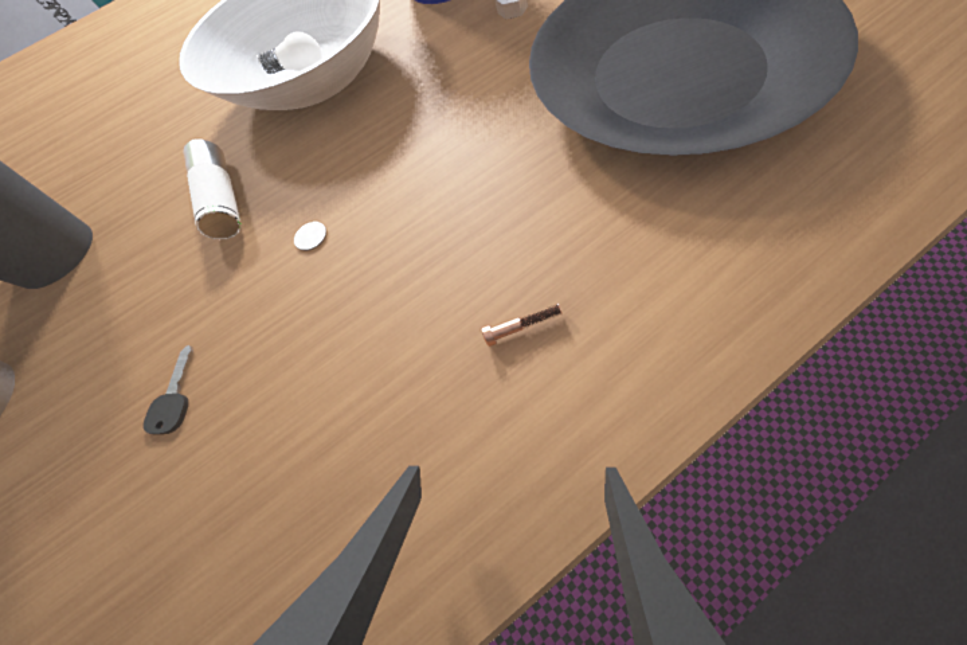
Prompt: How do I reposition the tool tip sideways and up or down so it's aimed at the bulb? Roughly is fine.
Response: Adjust 16 cm to the left and 20 cm up.

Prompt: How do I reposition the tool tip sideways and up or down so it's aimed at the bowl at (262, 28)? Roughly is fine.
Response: Adjust 20 cm to the left and 23 cm up.

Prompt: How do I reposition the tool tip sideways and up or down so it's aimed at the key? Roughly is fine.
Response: Adjust 17 cm to the left and 0 cm up.

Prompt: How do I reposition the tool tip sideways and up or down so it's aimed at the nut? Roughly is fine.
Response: Adjust 1 cm to the left and 23 cm up.

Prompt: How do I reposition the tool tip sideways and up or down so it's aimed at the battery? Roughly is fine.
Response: Adjust 18 cm to the left and 11 cm up.

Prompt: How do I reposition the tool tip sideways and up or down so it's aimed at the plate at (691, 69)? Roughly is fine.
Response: Adjust 10 cm to the right and 17 cm up.

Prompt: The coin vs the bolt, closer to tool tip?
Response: The bolt is nearer.

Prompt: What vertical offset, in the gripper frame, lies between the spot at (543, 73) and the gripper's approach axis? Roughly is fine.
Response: Should be 17 cm up.

